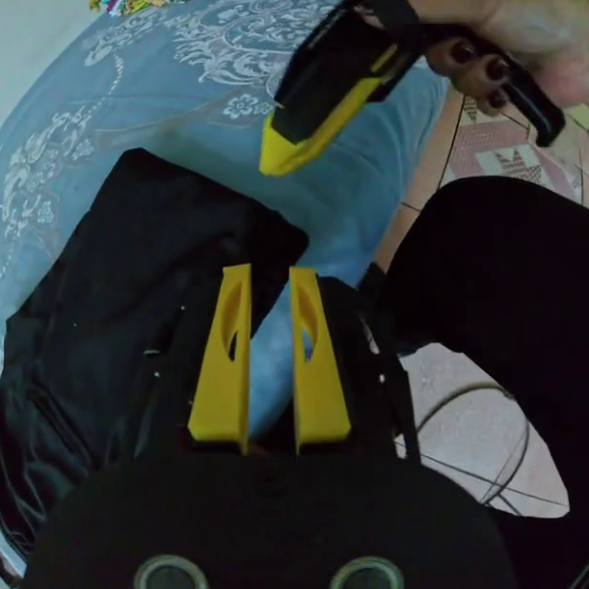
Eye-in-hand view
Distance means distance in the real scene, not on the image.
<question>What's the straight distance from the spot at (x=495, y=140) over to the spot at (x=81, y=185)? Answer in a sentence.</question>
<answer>Measured in 3D, the distance from the spot at (x=495, y=140) to the spot at (x=81, y=185) is 159.3 centimeters.</answer>
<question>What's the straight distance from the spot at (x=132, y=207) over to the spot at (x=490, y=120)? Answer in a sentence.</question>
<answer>Measured in 3D, the distance from the spot at (x=132, y=207) to the spot at (x=490, y=120) is 158.3 centimeters.</answer>
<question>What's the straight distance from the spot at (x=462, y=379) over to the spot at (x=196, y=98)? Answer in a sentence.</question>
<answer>Measured in 3D, the distance from the spot at (x=462, y=379) to the spot at (x=196, y=98) is 114.0 centimeters.</answer>
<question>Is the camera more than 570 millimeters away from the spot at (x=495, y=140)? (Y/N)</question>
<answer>Y.</answer>
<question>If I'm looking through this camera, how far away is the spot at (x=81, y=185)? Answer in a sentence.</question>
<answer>In camera coordinates, the spot at (x=81, y=185) has a depth of 35.6 centimeters.</answer>
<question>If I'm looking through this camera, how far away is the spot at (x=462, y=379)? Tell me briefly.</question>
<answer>The depth of the spot at (x=462, y=379) is 88.4 centimeters.</answer>
